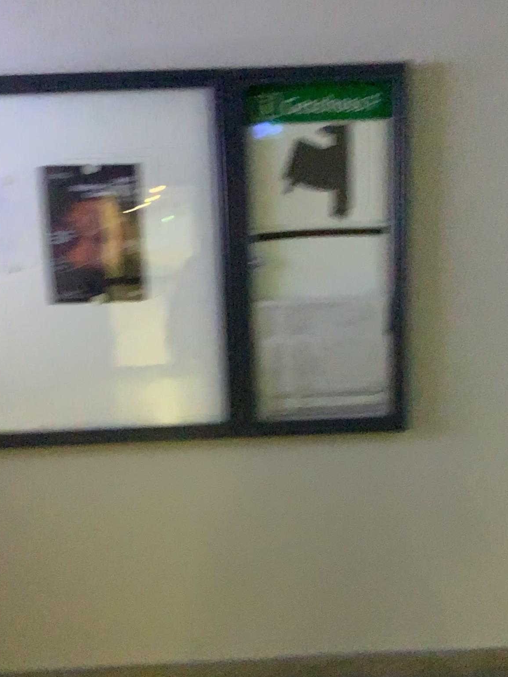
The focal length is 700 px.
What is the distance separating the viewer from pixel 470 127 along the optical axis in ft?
7.00

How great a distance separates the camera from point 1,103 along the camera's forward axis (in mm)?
2124

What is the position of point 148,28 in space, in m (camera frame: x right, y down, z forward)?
(-0.31, -0.92, 2.09)

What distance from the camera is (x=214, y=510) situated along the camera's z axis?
91.6 inches

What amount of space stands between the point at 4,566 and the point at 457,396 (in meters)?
1.62

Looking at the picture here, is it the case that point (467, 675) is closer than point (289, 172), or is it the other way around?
point (289, 172)

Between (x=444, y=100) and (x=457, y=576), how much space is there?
156 centimetres

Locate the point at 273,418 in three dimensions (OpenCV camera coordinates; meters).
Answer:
(0.06, 0.26, 2.26)

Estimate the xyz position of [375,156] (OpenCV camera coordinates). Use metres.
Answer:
(0.37, -0.56, 2.15)

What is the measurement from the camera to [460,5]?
6.82ft

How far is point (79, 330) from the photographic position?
2.23 metres

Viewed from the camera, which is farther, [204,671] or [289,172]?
[204,671]

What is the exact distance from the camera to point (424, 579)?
236cm

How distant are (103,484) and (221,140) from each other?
1.17 m

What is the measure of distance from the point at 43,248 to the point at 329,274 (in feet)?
2.94

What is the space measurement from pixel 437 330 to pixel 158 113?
1.10m

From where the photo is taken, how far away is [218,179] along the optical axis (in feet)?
7.08

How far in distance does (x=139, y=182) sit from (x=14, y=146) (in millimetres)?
392

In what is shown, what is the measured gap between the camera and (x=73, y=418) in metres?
2.28

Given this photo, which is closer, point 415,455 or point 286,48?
point 286,48

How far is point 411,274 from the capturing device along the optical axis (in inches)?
86.7
